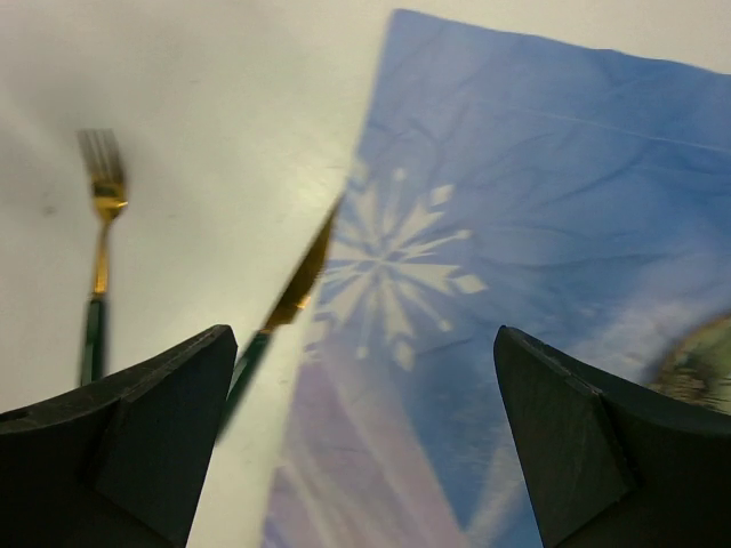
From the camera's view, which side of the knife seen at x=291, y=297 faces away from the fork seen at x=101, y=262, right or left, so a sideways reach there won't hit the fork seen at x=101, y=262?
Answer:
right
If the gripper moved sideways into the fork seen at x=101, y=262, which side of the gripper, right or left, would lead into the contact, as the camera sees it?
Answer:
left
